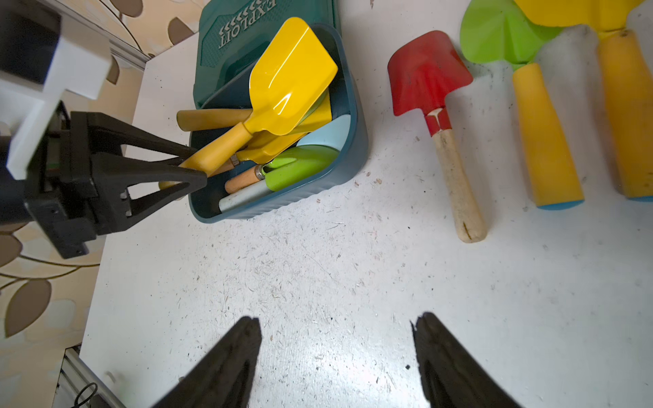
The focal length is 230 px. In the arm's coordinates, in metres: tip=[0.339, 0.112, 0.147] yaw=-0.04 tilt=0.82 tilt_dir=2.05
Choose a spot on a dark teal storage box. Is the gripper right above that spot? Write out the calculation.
Dark teal storage box: pixel (232, 97)
Where the gripper would land: (402, 289)
Offset right in the image: about -0.196 m
Offset up in the image: about 0.220 m
Image right, in the arm's axes = (cos(yaw), sin(yaw)) = (cos(-0.04), sin(-0.04)) = (0.999, -0.040)
Image up, in the arm's axes = (-sin(yaw), cos(yaw)) = (0.040, 0.999)
Move = offset right * image right + offset up * image up = -0.196 * (0.999, -0.040) + 0.220 * (0.040, 0.999) = (-0.187, 0.228) m
Goal = tip + move = (0.339, 0.112) + (-0.187, 0.228) = (0.152, 0.340) m
Length of the move = sqrt((-0.187)^2 + 0.228^2) = 0.295 m
Lined up (within 0.02 m)? 0.295 >= 0.02, so no
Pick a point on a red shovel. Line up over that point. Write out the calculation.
Red shovel: pixel (427, 71)
Where the gripper would land: (402, 289)
Offset right in the image: about 0.040 m
Offset up in the image: about 0.185 m
Image right, in the arm's axes = (cos(yaw), sin(yaw)) = (cos(-0.04), sin(-0.04)) = (0.999, -0.040)
Image up, in the arm's axes = (-sin(yaw), cos(yaw)) = (0.040, 0.999)
Move = offset right * image right + offset up * image up = 0.040 * (0.999, -0.040) + 0.185 * (0.040, 0.999) = (0.047, 0.183) m
Goal = tip + move = (0.339, 0.112) + (0.047, 0.183) = (0.386, 0.295) m
Length of the move = sqrt(0.047^2 + 0.183^2) = 0.189 m
Already lined up (within 0.02 m)? 0.189 >= 0.02, so no
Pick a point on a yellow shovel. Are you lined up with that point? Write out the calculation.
Yellow shovel: pixel (296, 68)
Where the gripper would land: (402, 289)
Offset right in the image: about -0.072 m
Offset up in the image: about 0.192 m
Image right, in the arm's axes = (cos(yaw), sin(yaw)) = (cos(-0.04), sin(-0.04)) = (0.999, -0.040)
Image up, in the arm's axes = (-sin(yaw), cos(yaw)) = (0.040, 0.999)
Move = offset right * image right + offset up * image up = -0.072 * (0.999, -0.040) + 0.192 * (0.040, 0.999) = (-0.064, 0.195) m
Goal = tip + move = (0.339, 0.112) + (-0.064, 0.195) = (0.275, 0.307) m
Length of the move = sqrt((-0.064)^2 + 0.195^2) = 0.205 m
Lined up (within 0.02 m)? 0.205 >= 0.02, so no
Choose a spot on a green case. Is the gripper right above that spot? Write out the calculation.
Green case: pixel (239, 26)
Where the gripper would land: (402, 289)
Offset right in the image: about -0.192 m
Offset up in the image: about 0.322 m
Image right, in the arm's axes = (cos(yaw), sin(yaw)) = (cos(-0.04), sin(-0.04)) = (0.999, -0.040)
Image up, in the arm's axes = (-sin(yaw), cos(yaw)) = (0.040, 0.999)
Move = offset right * image right + offset up * image up = -0.192 * (0.999, -0.040) + 0.322 * (0.040, 0.999) = (-0.179, 0.329) m
Goal = tip + move = (0.339, 0.112) + (-0.179, 0.329) = (0.160, 0.441) m
Length of the move = sqrt((-0.179)^2 + 0.329^2) = 0.375 m
Lined up (within 0.02 m)? 0.375 >= 0.02, so no
